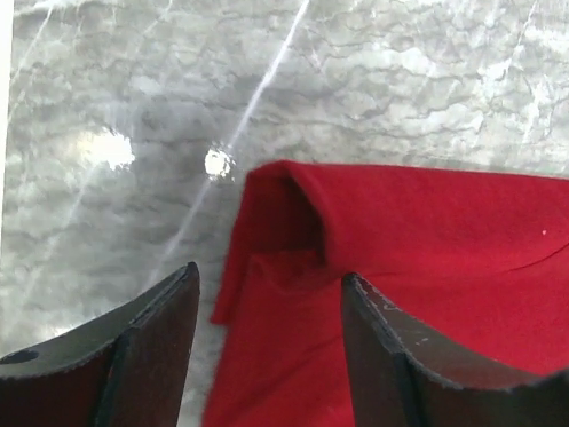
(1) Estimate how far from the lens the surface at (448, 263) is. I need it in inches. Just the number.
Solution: 7.6
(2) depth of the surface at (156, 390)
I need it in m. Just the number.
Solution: 0.102
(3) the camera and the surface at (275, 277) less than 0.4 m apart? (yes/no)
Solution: Yes
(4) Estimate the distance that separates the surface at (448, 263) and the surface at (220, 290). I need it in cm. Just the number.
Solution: 9.9
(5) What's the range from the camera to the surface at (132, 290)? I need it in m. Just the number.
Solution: 0.183
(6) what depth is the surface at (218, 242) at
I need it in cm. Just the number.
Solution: 18.9
